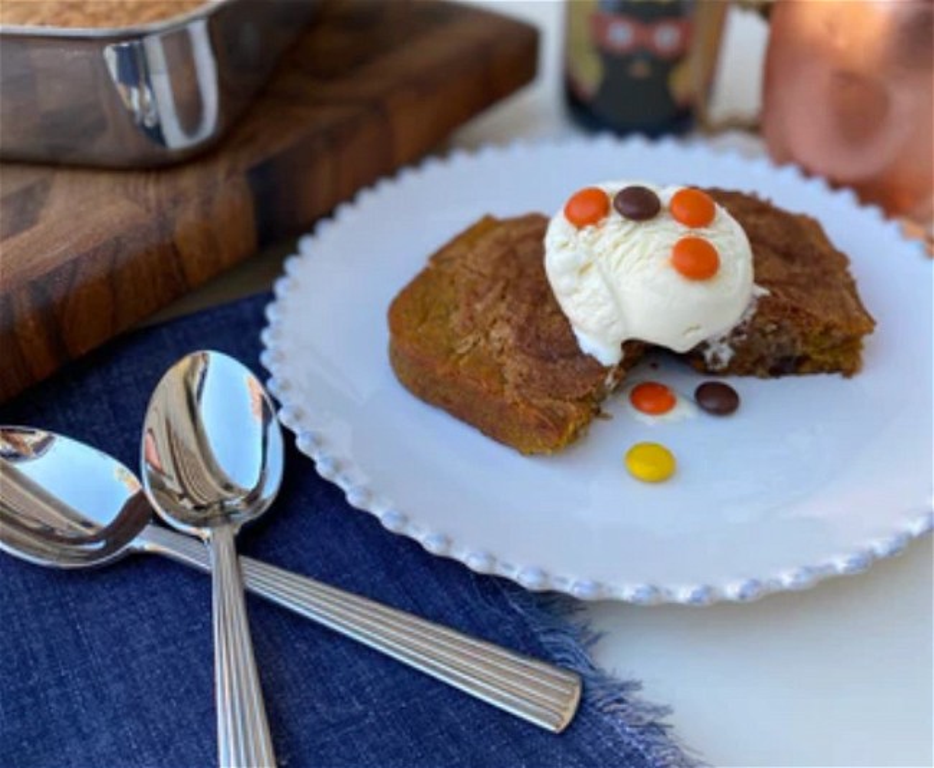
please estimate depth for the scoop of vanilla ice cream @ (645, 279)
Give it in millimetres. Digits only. 474
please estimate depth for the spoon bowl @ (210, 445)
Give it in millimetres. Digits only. 465
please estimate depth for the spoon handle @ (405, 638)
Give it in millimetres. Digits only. 425
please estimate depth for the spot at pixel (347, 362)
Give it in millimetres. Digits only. 496
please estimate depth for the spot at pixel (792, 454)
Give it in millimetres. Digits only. 472
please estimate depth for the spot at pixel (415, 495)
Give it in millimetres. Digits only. 452
